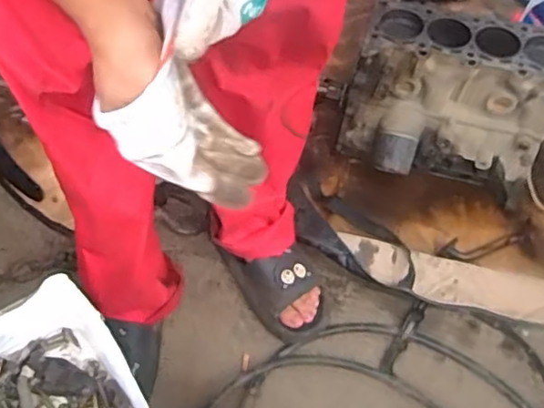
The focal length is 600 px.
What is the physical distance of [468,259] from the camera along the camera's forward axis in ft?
3.413

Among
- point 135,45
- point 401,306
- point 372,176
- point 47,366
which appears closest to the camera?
point 135,45

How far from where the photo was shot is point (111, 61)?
1.424ft

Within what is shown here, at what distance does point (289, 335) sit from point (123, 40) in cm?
59.1

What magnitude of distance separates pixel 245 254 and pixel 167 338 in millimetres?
182

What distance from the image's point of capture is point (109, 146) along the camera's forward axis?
63.8cm

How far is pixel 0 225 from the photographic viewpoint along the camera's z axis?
0.994 m

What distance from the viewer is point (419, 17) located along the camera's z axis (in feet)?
3.455

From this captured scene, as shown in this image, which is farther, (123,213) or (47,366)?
(123,213)

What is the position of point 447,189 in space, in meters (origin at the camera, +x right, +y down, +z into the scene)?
(0.311, -0.024, 1.134)

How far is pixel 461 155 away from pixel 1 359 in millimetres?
841

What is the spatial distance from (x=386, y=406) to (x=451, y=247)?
307 millimetres

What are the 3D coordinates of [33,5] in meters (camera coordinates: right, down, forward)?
(-0.209, -0.175, 0.514)

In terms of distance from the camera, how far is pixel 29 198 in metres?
1.041

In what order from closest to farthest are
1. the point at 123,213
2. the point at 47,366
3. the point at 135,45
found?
the point at 135,45 < the point at 47,366 < the point at 123,213

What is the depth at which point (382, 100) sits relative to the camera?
1078 mm

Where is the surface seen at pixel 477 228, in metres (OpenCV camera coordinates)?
(0.345, 0.043, 1.080)

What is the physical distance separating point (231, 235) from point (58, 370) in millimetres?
385

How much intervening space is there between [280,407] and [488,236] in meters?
0.471

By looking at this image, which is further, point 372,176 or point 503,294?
point 372,176

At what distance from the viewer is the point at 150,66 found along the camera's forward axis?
17.45 inches

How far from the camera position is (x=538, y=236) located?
1.084m

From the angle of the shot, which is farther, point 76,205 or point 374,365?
point 374,365
